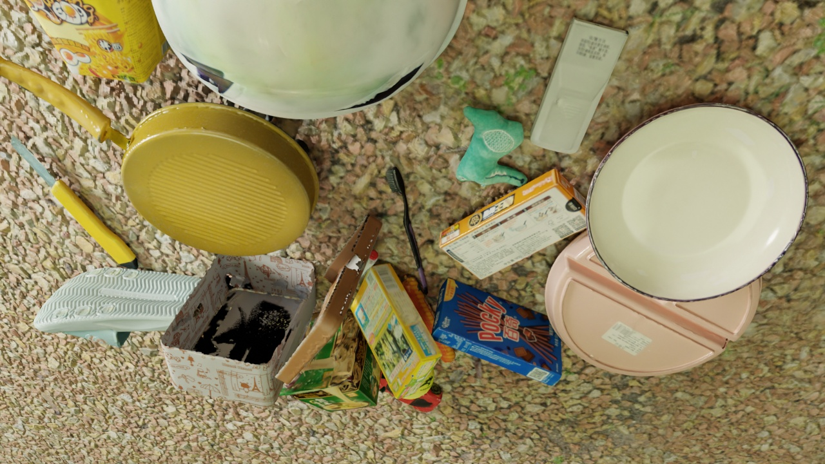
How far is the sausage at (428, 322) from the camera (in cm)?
76.6
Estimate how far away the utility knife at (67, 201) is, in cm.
75.0
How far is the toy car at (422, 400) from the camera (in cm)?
86.0
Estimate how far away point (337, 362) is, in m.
0.749
